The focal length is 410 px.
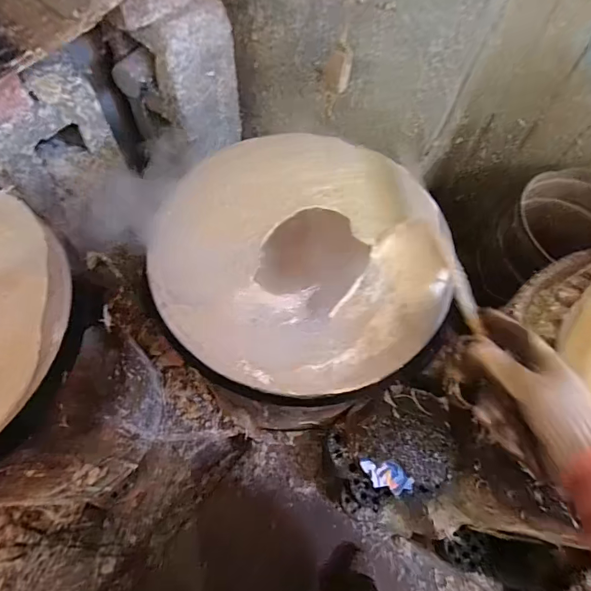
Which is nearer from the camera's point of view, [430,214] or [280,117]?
[430,214]

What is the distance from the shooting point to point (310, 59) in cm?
92.2

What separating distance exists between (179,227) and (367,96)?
2.015 ft

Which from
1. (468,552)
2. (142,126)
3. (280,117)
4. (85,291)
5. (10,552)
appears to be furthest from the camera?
(280,117)

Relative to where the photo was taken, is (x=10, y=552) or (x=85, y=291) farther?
(x=10, y=552)

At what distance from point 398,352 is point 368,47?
0.69 m

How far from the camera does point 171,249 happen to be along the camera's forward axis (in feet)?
1.66

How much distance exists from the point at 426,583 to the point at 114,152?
1301 millimetres

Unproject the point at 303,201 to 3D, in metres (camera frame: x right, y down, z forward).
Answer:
(0.010, -0.124, 0.536)

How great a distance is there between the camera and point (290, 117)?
1.09 metres

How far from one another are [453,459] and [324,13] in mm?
871

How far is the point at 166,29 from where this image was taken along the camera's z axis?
2.441 ft

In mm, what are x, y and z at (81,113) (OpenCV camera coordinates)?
(-374, -318, 712)

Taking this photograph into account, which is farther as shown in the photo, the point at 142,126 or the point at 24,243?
the point at 142,126

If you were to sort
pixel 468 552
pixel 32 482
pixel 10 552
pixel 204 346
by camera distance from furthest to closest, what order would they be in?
pixel 468 552 > pixel 10 552 > pixel 32 482 > pixel 204 346

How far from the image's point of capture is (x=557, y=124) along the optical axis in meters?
0.64

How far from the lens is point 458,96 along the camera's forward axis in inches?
30.14

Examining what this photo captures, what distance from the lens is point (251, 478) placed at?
46.39 inches

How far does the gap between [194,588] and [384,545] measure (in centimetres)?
53.1

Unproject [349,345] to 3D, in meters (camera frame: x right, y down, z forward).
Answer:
(0.061, 0.056, 0.458)

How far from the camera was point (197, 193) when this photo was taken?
53.2 cm

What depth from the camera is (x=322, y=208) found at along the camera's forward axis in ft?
1.74

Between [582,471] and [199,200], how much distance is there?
482mm
